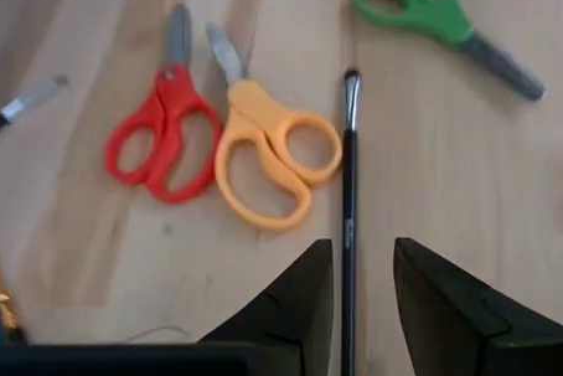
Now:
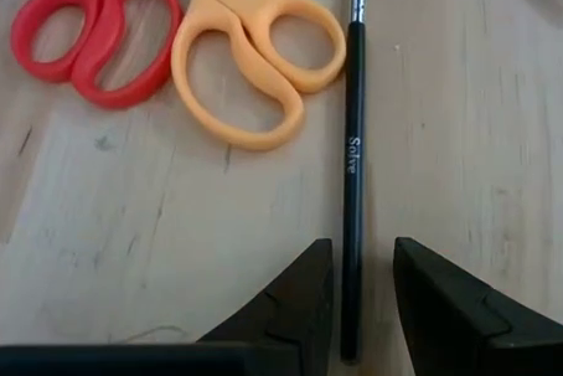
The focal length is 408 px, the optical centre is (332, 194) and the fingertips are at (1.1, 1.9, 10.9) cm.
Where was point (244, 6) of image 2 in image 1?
[267, 122]
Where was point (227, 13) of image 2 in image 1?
[254, 127]
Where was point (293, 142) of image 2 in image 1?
[304, 225]
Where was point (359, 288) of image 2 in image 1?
[353, 334]
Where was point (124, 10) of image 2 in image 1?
[181, 130]
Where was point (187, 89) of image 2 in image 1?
[227, 187]
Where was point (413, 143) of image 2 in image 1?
[394, 222]
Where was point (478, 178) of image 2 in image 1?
[446, 247]
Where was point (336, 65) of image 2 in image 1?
[335, 163]
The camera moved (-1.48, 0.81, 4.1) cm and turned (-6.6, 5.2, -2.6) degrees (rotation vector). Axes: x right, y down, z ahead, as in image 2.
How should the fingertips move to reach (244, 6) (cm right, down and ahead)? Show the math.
Same point in image 1: (267, 122)
Lens distortion: small
With the camera's turn undone = (267, 122) rotated by (6.6, -5.2, 2.6) degrees = (231, 67)
Shift in y = 67 − 6 = 61 px
Pixels from centre = 67 − 194 = -127 px
Depth = (focal length × move down − pixels from centre × move ahead) / shift = (408 × 0.81 − (-127) × 4.1) / 61 = (330.48 − (-520.7)) / 61 = 851.18 / 61 = 14.0 cm
Right of the camera = (x − centre x) × depth / focal length = (244 − 332) × 14.0 / 408 = -3.0 cm
Down from the camera = (y − centre y) × depth / focal length = (6 − 194) × 14.0 / 408 = -6.5 cm
From the fingertips = (right, down, depth) − fingertips = (-3.0, -6.5, 14.0) − (1.1, 1.9, 10.9) = (-4.1, -8.4, 3.1) cm
Would the fingertips close on that exact spot? no
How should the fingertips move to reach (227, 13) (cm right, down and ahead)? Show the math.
Same point in image 1: (254, 127)
Lens distortion: small
With the camera's turn undone = (254, 127) rotated by (6.6, -5.2, 2.6) degrees = (217, 71)
Shift in y = 71 − 13 = 58 px
Pixels from centre = 71 − 194 = -123 px
Depth = (focal length × move down − pixels from centre × move ahead) / shift = (408 × 0.81 − (-123) × 4.1) / 58 = (330.48 − (-504.3)) / 58 = 834.78 / 58 = 14.4 cm
Right of the camera = (x − centre x) × depth / focal length = (227 − 332) × 14.4 / 408 = -3.7 cm
Down from the camera = (y − centre y) × depth / focal length = (13 − 194) × 14.4 / 408 = -6.4 cm
From the fingertips = (right, down, depth) − fingertips = (-3.7, -6.4, 14.4) − (1.1, 1.9, 10.9) = (-4.8, -8.3, 3.5) cm
Would the fingertips close on that exact spot? no
